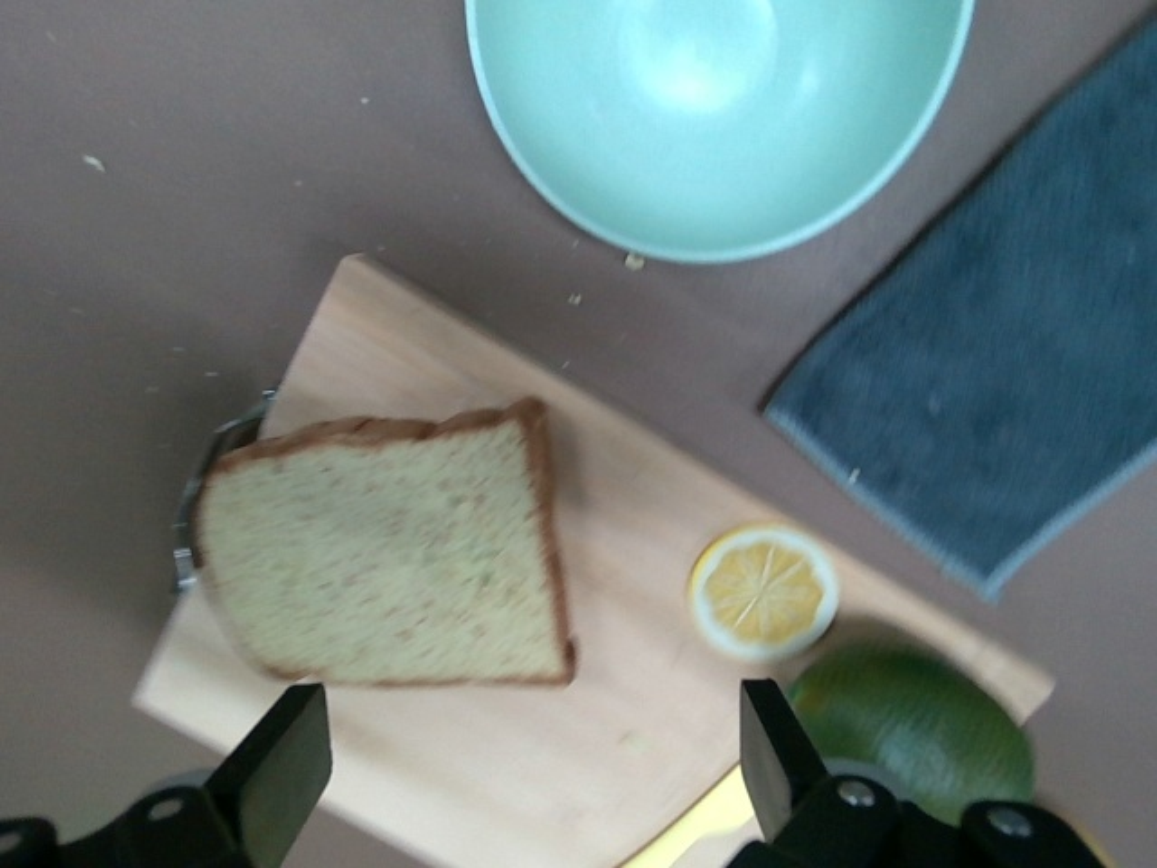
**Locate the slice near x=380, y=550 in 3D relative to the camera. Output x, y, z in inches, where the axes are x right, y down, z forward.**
(-3.1, 1.7, 10.7)

